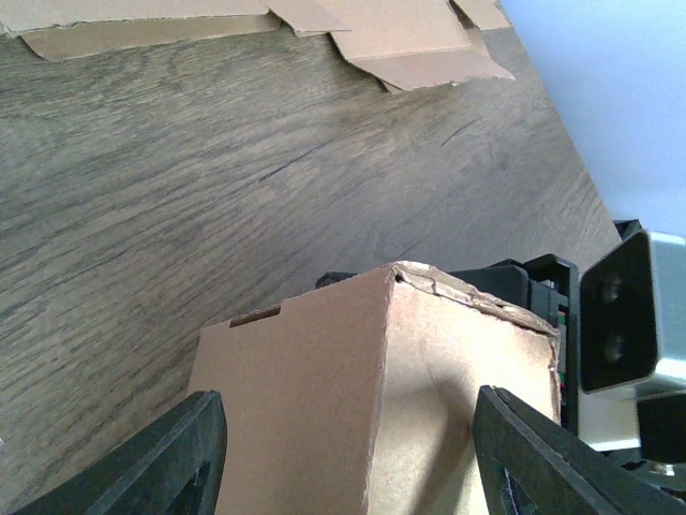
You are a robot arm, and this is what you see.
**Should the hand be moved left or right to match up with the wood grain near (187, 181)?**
left

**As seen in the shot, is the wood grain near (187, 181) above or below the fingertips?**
above

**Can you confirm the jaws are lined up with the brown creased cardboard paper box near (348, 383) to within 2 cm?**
yep

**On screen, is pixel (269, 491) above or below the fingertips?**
below

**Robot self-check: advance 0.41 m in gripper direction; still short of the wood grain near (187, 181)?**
nope

